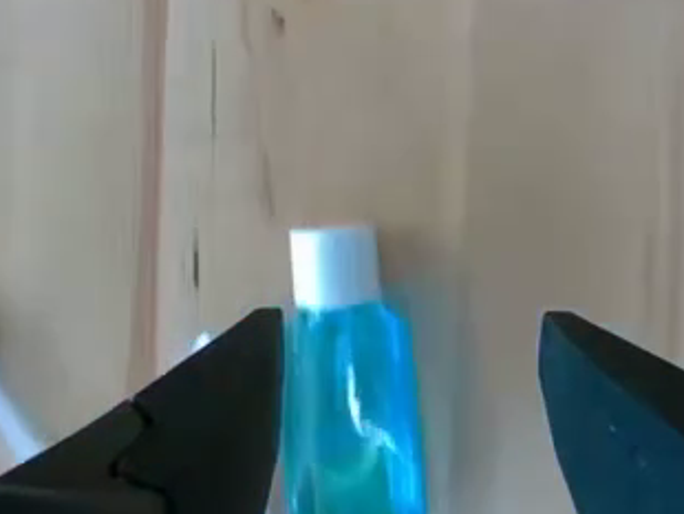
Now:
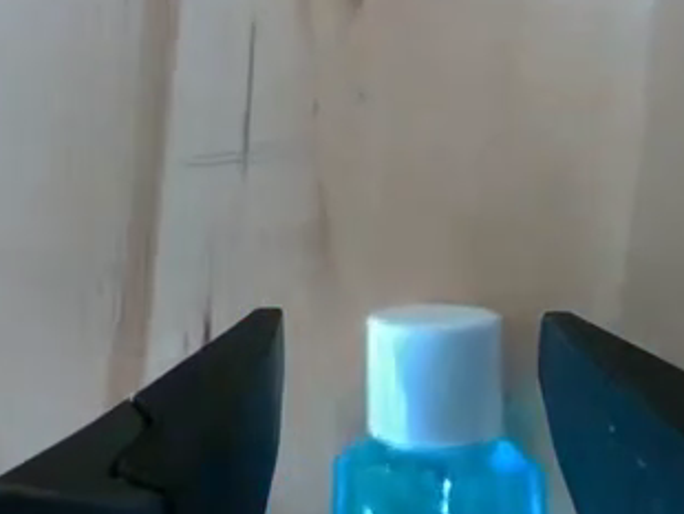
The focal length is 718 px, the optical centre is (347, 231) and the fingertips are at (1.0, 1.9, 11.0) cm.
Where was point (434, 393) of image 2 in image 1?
[332, 274]
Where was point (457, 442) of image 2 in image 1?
[349, 303]
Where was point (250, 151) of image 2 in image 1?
[216, 134]
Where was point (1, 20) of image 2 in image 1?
[51, 55]
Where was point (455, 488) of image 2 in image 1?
[349, 331]
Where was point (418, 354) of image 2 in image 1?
[321, 249]
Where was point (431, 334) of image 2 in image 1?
[329, 236]
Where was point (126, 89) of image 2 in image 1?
[134, 98]
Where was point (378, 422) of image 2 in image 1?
[300, 294]
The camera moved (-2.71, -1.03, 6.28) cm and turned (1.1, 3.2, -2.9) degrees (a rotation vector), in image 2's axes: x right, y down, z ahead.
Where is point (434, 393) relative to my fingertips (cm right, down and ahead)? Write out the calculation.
Match in image 1: (332, 274)
Lens distortion: small
Corrected for the turn = (332, 274) rotated by (-1.1, -3.2, 2.9) degrees = (289, 286)
Disparity in x = 289 - 434 = -145 px
Pixels from centre = 289 - 347 = -58 px
Depth = (focal length × move right - pixels from centre × move ahead) / disparity = (718 × (-2.71) - (-58) × 6.28) / (-145) = (-1945.78 - (-364.24)) / (-145) = -1581.54 / (-145) = 10.9 cm
Right of the camera = (x - centre x) × depth / focal length = (434 - 347) × 10.9 / 718 = 1.3 cm
Down from the camera = (y - centre y) × depth / focal length = (393 - 231) × 10.9 / 718 = 2.5 cm
From the fingertips = (right, down, depth) - fingertips = (1.3, 2.5, 10.9) - (1.0, 1.9, 11.0) = (0.3, 0.6, -0.1) cm
Between the fingers? yes
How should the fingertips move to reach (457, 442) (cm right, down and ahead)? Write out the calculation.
Match in image 1: (349, 303)
Lens distortion: small
Corrected for the turn = (349, 303) rotated by (-1.1, -3.2, 2.9) degrees = (305, 316)
Disparity in x = 305 - 457 = -152 px
Pixels from centre = 305 - 347 = -42 px
Depth = (focal length × move right - pixels from centre × move ahead) / disparity = (718 × (-2.71) - (-42) × 6.28) / (-152) = (-1945.78 - (-263.76)) / (-152) = -1682.02 / (-152) = 11.1 cm
Right of the camera = (x - centre x) × depth / focal length = (457 - 347) × 11.1 / 718 = 1.7 cm
Down from the camera = (y - centre y) × depth / focal length = (442 - 231) × 11.1 / 718 = 3.3 cm
From the fingertips = (right, down, depth) - fingertips = (1.7, 3.3, 11.1) - (1.0, 1.9, 11.0) = (0.7, 1.4, 0.1) cm
Between the fingers? maybe
